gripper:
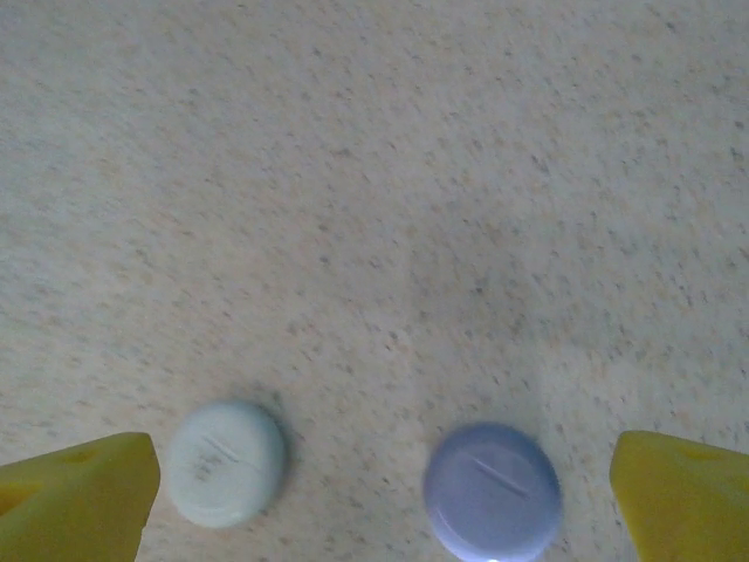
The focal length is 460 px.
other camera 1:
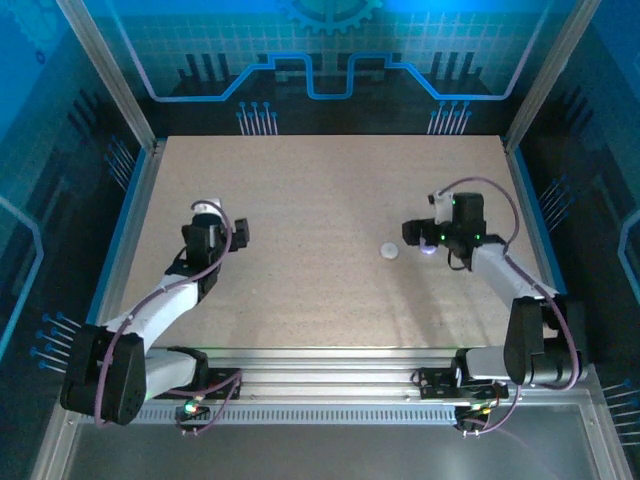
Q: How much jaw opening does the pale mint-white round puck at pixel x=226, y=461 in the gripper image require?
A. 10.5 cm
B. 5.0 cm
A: B
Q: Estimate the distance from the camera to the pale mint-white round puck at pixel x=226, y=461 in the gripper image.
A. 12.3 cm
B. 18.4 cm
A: B
